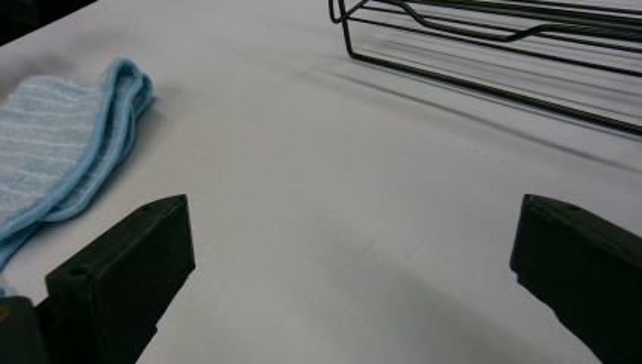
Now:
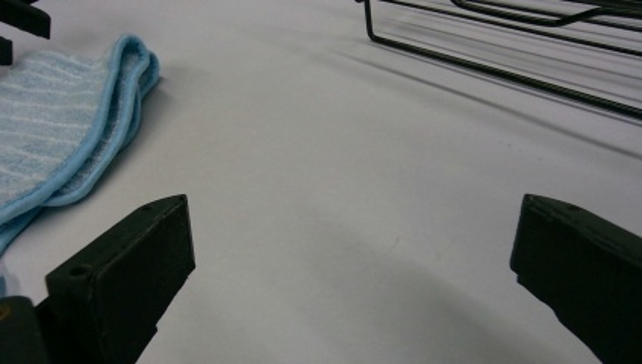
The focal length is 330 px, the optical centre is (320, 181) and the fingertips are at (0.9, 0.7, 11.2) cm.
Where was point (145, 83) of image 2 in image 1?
[139, 103]
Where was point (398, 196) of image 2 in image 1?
[375, 201]
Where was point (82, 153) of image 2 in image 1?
[79, 171]
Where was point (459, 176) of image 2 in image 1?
[430, 181]
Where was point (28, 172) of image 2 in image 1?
[27, 189]
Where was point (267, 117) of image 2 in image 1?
[254, 132]
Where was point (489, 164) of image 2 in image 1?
[458, 169]
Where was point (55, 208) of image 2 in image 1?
[53, 223]
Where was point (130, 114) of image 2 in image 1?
[125, 133]
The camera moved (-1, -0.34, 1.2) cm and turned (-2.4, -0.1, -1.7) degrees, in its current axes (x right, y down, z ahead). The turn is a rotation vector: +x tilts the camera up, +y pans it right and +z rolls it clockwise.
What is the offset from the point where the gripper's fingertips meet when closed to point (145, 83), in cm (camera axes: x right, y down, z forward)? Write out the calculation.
In image 1: (139, 103)
Lens distortion: small
Corrected for the turn = (139, 103) rotated by (2.4, 0.1, 1.7) degrees = (140, 83)
Shift in x = 140 - 145 = -5 px, too small to triangulate
Estimated depth ≈ 25.6 cm
Right of the camera ≈ -13.7 cm
Down from the camera ≈ -7.7 cm
Offset = (right, down, depth) - fingertips = (-13.7, -7.7, 25.6) - (0.9, 0.7, 11.2) = (-14.6, -8.4, 14.4) cm
If I closed now, would that point be between the fingertips? no
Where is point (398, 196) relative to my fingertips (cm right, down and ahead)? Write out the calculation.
In image 1: (375, 201)
Lens distortion: small
Corrected for the turn = (375, 201) rotated by (2.4, 0.1, 1.7) degrees = (375, 189)
Shift in x = 375 - 398 = -23 px
Pixels from centre = 375 - 320 = 55 px
Depth = (focal length · move right - pixels from centre · move ahead) / shift = (330 · (-1) - 55 · 1.2) / (-23) = (-330 - 66) / (-23) = -396 / (-23) = 17.2 cm
Right of the camera = (x - centre x) · depth / focal length = (398 - 320) · 17.2 / 330 = 4.1 cm
Down from the camera = (y - centre y) · depth / focal length = (196 - 181) · 17.2 / 330 = 0.8 cm
Offset = (right, down, depth) - fingertips = (4.1, 0.8, 17.2) - (0.9, 0.7, 11.2) = (3.2, 0.1, 6.0) cm
If I closed now, would that point be between the fingertips? no
